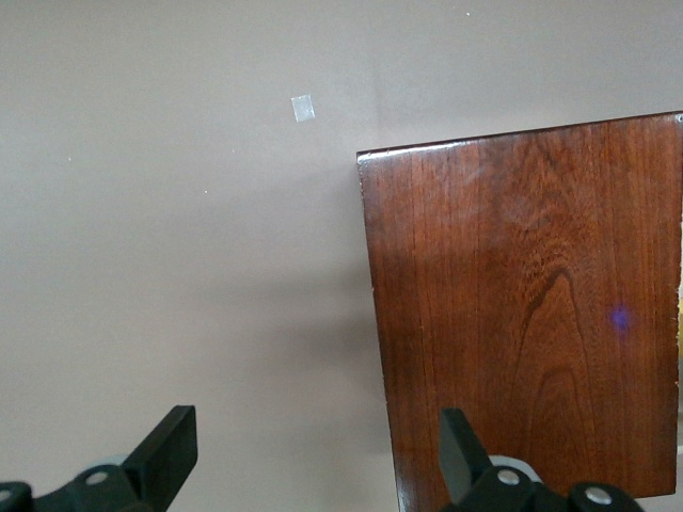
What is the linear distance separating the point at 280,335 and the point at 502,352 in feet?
1.043

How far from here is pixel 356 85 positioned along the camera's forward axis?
20.37 inches

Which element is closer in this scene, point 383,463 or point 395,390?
point 395,390

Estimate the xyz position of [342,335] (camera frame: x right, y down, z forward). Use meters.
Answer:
(-0.004, 0.104, 0.577)

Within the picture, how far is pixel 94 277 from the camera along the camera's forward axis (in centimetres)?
57.1

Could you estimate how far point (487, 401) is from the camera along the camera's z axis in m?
0.369

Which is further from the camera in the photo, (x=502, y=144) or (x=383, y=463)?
(x=383, y=463)

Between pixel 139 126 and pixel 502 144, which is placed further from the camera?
pixel 139 126

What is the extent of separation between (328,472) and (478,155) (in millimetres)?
512

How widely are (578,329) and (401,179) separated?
0.200 m

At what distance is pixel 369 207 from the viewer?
1.115ft

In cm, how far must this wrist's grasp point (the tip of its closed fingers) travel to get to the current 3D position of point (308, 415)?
46.8

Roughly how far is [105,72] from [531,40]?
1.757 feet

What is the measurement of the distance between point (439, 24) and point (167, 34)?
1.107 feet

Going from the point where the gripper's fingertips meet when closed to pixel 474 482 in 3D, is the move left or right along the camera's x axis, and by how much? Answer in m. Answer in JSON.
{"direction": "right", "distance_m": 0.045}

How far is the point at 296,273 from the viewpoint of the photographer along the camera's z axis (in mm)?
563

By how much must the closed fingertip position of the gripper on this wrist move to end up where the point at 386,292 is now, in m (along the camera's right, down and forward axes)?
(0.046, -0.035, 0.188)

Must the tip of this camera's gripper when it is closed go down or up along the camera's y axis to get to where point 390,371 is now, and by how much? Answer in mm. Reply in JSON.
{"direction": "down", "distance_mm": 36}

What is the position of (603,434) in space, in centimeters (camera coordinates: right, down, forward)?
(23.6, 15.9, 37.3)

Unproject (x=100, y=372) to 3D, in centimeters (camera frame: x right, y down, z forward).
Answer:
(-35.5, 16.3, 59.8)

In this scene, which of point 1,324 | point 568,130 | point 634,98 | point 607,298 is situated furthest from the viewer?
point 1,324

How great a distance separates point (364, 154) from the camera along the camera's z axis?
33.3 centimetres

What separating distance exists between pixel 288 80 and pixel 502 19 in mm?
271

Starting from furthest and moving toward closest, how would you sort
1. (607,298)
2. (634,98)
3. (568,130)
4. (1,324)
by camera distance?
(1,324) > (634,98) > (607,298) > (568,130)

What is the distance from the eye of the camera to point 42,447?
2.041 ft

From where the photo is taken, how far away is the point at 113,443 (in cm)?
61.8

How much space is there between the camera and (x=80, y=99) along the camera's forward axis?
52.8 centimetres
